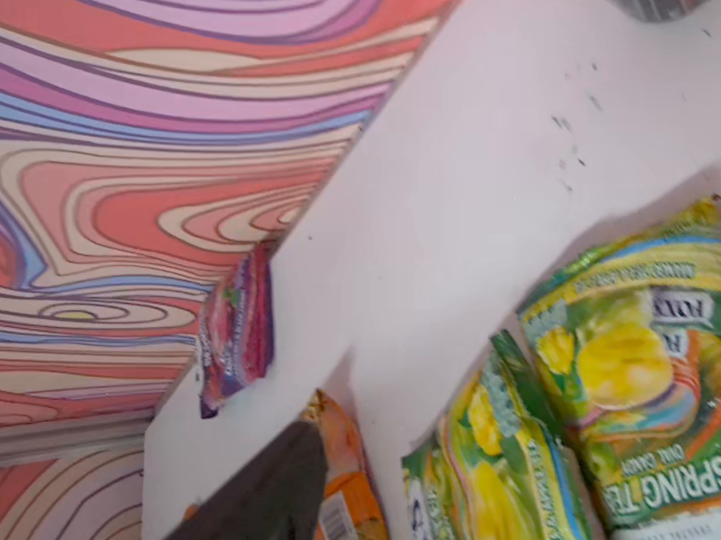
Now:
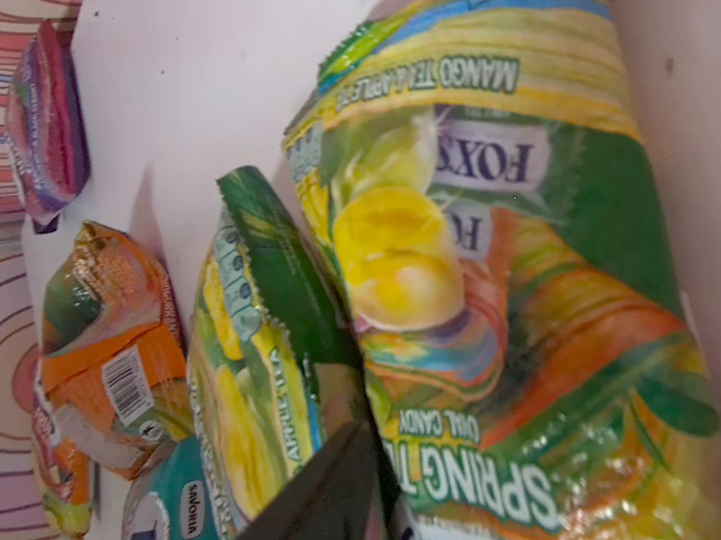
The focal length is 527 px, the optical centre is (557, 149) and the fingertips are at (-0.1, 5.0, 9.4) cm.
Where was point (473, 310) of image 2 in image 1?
[678, 382]
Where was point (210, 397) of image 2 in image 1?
[460, 493]
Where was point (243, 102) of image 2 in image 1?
[454, 297]
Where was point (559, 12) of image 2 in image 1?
[710, 244]
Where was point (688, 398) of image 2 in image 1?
out of view
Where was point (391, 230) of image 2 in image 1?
[625, 349]
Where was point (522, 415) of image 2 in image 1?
[710, 431]
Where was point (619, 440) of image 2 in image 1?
out of view
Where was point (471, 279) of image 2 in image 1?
[677, 366]
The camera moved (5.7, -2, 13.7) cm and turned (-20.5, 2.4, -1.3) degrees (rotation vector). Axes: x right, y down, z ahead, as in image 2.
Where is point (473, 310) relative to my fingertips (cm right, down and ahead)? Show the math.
Same point in image 1: (678, 382)
Lens distortion: small
With the camera's turn undone = (678, 382) rotated by (20.5, -2.4, 1.3) degrees = (643, 181)
Parallax in x = 643 - 473 = 170 px
Pixels from centre = 643 - 557 = 86 px
Depth = (focal length * move right - pixels from centre * move ahead) / parallax = (527 * 5.7 - 86 * 13.7) / 170 = (3003.9 - 1178.2) / 170 = 1825.7 / 170 = 10.7 cm
Right of the camera ≈ -1.7 cm
Down from the camera ≈ 3.1 cm
Offset = (right, down, depth) - fingertips = (-1.7, 3.1, 10.7) - (-0.1, 5.0, 9.4) = (-1.6, -1.9, 1.3) cm
Is that point where the fingertips would close? no
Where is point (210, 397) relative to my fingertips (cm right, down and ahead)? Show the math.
Same point in image 1: (460, 493)
Lens distortion: small
With the camera's turn undone = (460, 493) rotated by (20.5, -2.4, 1.3) degrees = (447, 267)
Parallax in x = 447 - 210 = 237 px
Pixels from centre = 447 - 557 = -110 px
Depth = (focal length * move right - pixels from centre * move ahead) / parallax = (527 * 5.7 - (-110) * 13.7) / 237 = (3003.9 - (-1507)) / 237 = 4510.9 / 237 = 19.0 cm
Right of the camera ≈ -12.5 cm
Down from the camera ≈ 8.4 cm
Offset = (right, down, depth) - fingertips = (-12.5, 8.4, 19.0) - (-0.1, 5.0, 9.4) = (-12.4, 3.4, 9.6) cm
Is that point where the fingertips would close? no
